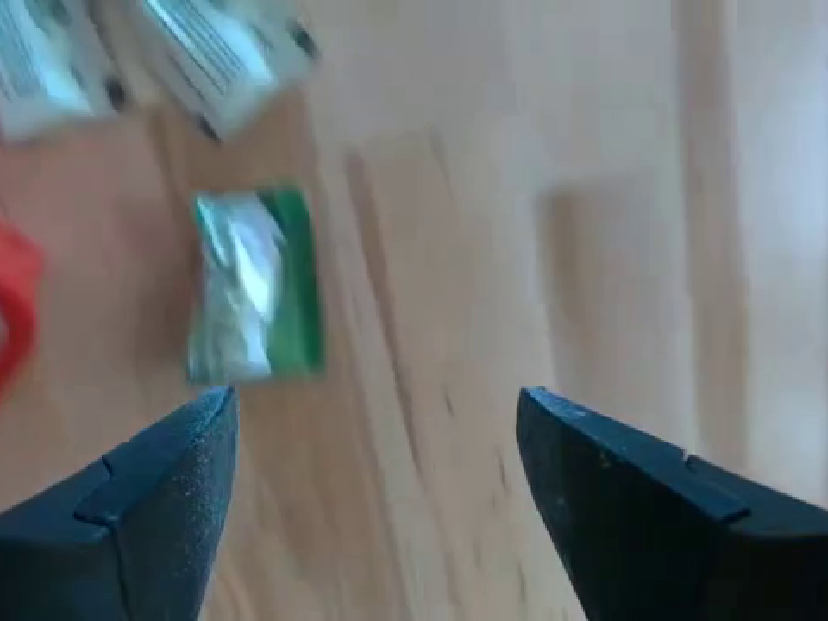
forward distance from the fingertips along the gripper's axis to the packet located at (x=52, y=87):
0.035 m.
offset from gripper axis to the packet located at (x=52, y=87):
Left by 0.071 m, up by 0.059 m.
